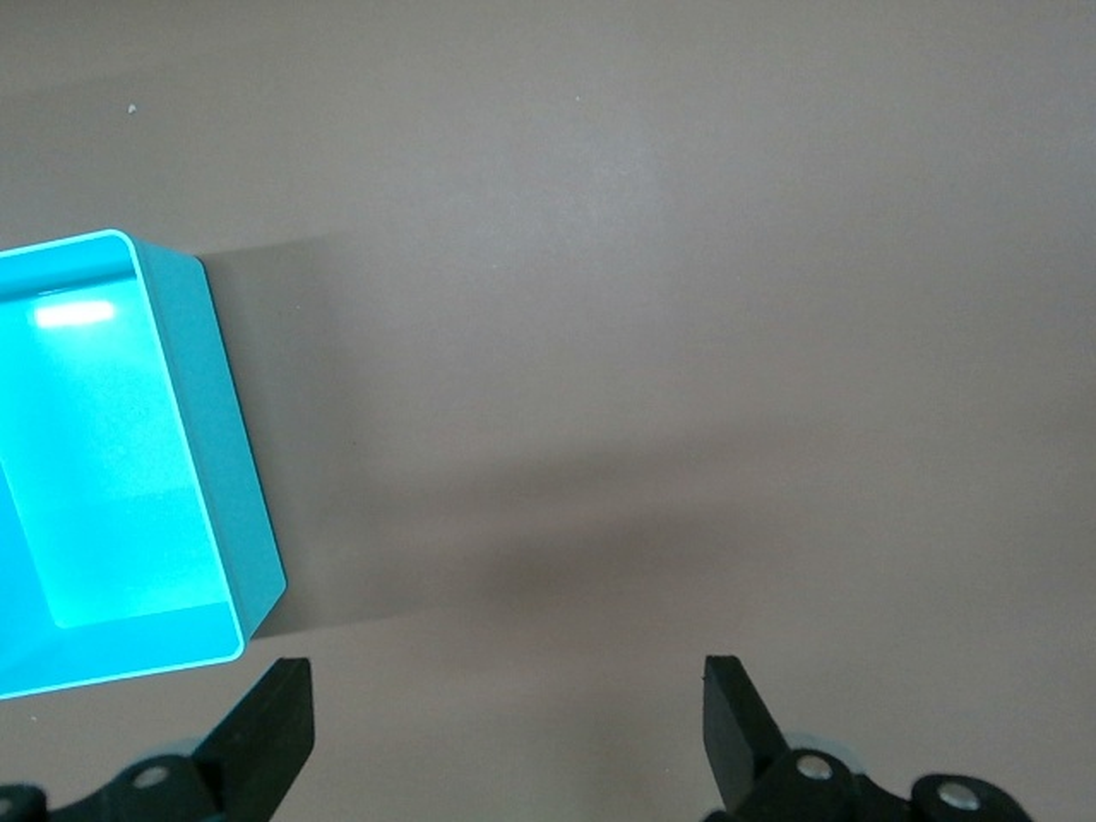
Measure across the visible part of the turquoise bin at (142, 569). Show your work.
True span ≈ 32.5 cm
Edge pixels: (142, 242), (142, 673)
Apparent span = 673 - 242 = 431 px
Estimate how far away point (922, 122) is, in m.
0.513
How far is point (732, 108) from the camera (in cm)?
51.4
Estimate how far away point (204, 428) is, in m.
0.493
